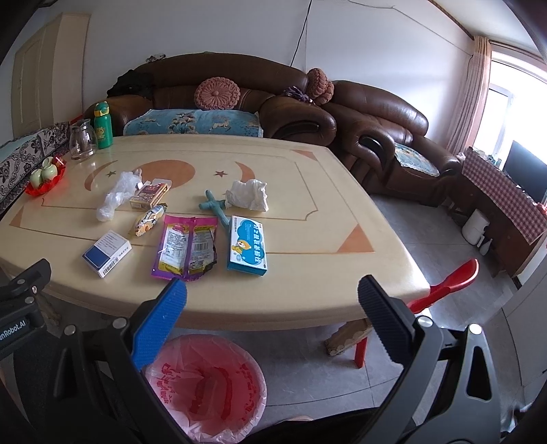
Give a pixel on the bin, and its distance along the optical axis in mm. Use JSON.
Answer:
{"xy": [205, 383], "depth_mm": 465}

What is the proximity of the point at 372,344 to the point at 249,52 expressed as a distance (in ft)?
7.733

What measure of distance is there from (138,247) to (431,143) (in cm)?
252.2

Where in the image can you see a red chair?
(448, 283)

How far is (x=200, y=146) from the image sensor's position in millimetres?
726

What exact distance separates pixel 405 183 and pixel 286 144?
4.081 feet

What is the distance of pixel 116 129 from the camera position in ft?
3.476

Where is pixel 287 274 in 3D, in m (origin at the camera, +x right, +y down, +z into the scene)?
(0.023, 0.092, 0.347)

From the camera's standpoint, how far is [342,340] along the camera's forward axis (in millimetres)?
565

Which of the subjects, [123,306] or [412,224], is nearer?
[123,306]

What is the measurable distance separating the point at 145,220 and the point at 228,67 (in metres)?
1.669

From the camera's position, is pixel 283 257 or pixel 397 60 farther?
pixel 397 60

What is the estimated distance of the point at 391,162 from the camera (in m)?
1.434

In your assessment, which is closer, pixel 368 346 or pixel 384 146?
pixel 368 346

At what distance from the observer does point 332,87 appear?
1.616 m

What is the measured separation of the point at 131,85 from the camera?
115.5 cm

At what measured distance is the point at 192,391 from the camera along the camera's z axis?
1.346 feet

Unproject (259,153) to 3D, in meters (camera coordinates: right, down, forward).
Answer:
(-0.051, -0.245, 0.743)

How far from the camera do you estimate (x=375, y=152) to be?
1392 millimetres
